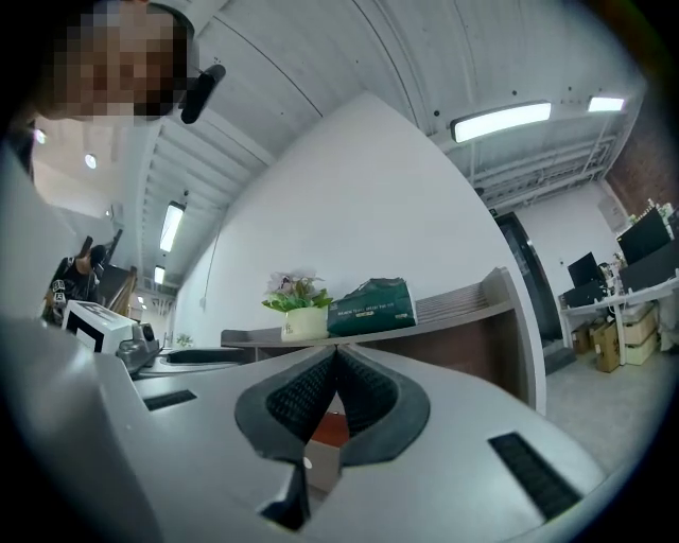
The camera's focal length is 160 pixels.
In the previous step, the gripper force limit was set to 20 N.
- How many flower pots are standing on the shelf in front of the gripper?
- One flower pot
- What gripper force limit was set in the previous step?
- The gripper force limit was set to 20 N.
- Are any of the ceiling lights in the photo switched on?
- Yes, ceiling lights are switched on in the photo.
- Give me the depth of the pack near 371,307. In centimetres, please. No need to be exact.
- 27 centimetres
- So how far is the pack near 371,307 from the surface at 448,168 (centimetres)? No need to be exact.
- 47 centimetres
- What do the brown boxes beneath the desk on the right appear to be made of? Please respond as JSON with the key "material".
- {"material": "cardboard"}
